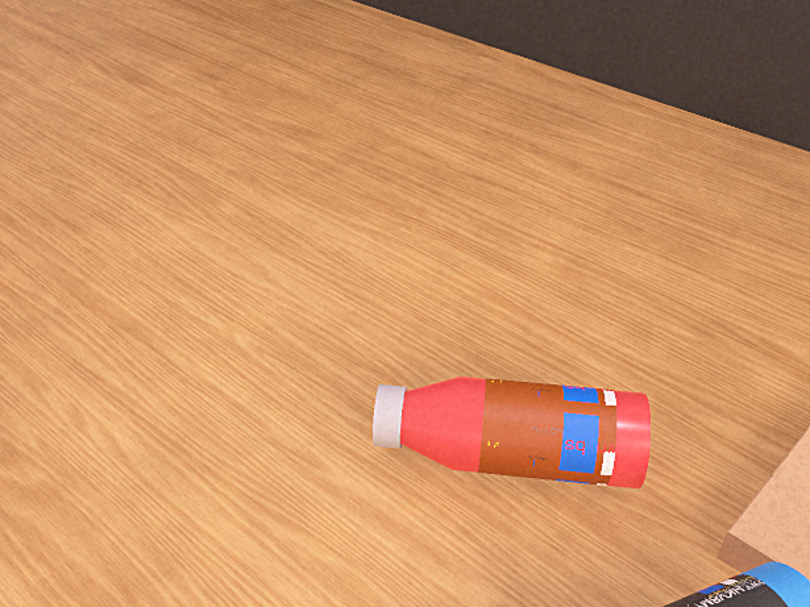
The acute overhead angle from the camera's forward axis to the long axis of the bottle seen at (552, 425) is 84°.
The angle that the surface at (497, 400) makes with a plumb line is 79°.
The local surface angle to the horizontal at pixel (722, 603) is 22°.
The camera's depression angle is 39°.
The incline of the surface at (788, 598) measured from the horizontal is 1°.
